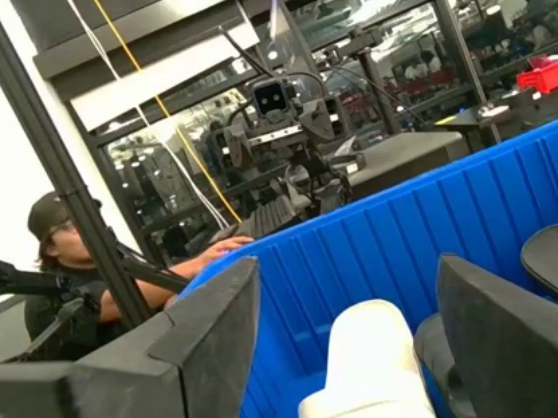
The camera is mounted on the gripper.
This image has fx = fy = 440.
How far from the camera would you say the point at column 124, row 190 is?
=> 12.7 ft
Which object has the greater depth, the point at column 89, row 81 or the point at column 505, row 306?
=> the point at column 89, row 81
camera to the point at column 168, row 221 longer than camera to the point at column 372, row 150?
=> yes
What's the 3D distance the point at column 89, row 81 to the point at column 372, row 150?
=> 10.2 ft
